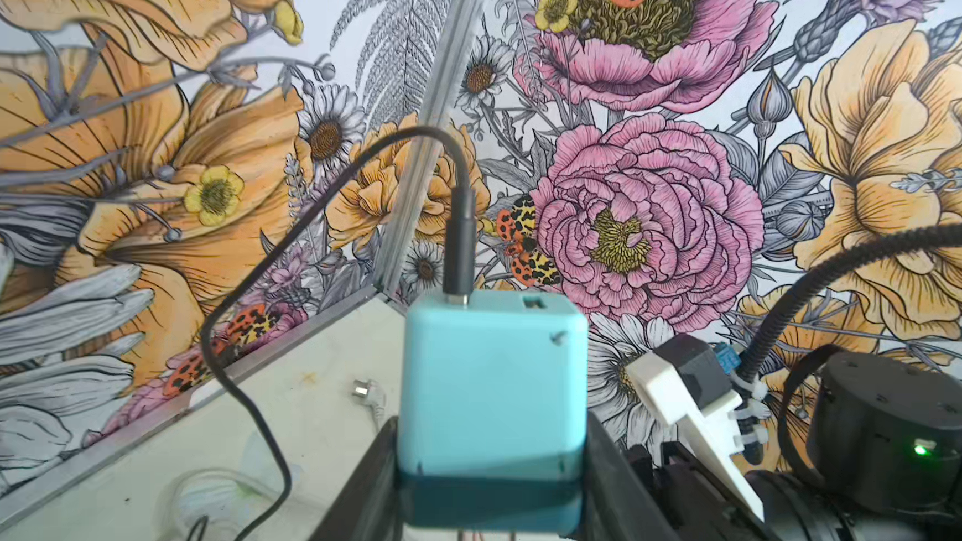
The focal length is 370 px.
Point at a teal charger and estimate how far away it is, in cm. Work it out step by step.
Location: (490, 423)
Edge pixels: (400, 404), (586, 414)
Apparent size = sqrt((586 - 400)^2 + (414 - 404)^2) = 186 px
Real size: about 3.9 cm
Distance from the camera = focal length * real size / apparent size = 370 * 3.9 / 186 = 7.8 cm
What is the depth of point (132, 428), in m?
0.419
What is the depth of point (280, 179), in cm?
45.6
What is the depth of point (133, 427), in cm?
42.1
